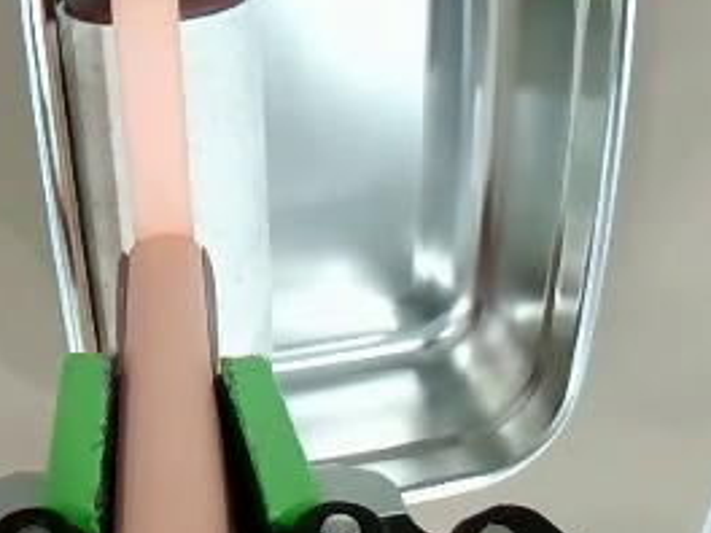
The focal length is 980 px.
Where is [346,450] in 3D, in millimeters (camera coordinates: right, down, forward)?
(-2, 51, 268)

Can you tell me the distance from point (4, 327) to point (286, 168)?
90 mm

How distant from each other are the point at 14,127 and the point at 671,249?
21.0cm

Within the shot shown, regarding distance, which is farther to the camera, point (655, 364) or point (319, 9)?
point (655, 364)

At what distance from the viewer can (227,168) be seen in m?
0.197

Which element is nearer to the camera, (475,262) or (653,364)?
(475,262)

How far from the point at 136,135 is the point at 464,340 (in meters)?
0.150

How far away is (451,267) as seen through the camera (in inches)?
11.38

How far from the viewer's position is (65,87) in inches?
7.18

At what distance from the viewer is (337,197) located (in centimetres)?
26.8

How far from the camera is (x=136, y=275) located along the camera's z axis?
0.161 m

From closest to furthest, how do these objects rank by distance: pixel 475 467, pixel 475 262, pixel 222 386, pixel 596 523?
pixel 222 386 → pixel 475 467 → pixel 475 262 → pixel 596 523

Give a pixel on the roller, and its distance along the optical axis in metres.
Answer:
[165, 125], 0.170 metres

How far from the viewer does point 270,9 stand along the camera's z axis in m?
0.235

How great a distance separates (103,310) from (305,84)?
82mm

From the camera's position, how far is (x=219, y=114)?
0.627ft

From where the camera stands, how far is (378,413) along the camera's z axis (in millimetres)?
278

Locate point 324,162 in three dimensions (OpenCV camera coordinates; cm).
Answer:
(-0.8, -2.8, 26.2)
